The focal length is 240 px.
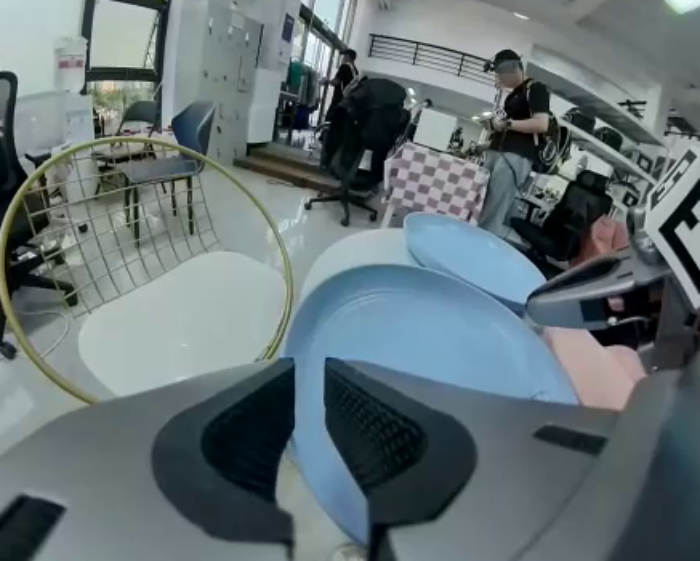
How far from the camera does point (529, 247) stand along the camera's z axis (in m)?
2.000

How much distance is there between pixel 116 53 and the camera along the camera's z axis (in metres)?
1.008

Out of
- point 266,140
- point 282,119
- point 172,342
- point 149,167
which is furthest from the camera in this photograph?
point 282,119

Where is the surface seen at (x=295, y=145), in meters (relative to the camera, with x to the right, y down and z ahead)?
(-0.795, -2.080, 3.284)

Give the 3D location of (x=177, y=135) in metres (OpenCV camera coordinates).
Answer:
(-1.027, -0.859, 1.057)

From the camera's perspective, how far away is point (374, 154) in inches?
64.86

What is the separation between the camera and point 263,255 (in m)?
1.368

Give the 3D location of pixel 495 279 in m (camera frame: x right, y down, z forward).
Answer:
(0.240, 0.004, 0.383)

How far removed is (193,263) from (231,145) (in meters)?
2.652

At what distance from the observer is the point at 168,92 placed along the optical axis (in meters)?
1.635

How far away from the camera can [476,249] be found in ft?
1.378

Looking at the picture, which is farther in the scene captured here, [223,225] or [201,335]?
[223,225]

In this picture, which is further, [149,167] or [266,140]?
[266,140]

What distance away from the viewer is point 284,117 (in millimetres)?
3462

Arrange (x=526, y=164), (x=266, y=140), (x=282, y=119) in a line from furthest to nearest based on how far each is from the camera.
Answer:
1. (x=282, y=119)
2. (x=266, y=140)
3. (x=526, y=164)

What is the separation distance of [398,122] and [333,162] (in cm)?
55.1

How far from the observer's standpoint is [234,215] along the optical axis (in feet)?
5.321

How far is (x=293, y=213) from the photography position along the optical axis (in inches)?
73.60

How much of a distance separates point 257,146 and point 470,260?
3288 mm

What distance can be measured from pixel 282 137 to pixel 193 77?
2.187 m

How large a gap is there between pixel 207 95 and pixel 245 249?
5.993 ft

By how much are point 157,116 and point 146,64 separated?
1.313 m

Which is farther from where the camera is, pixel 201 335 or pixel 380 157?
pixel 380 157
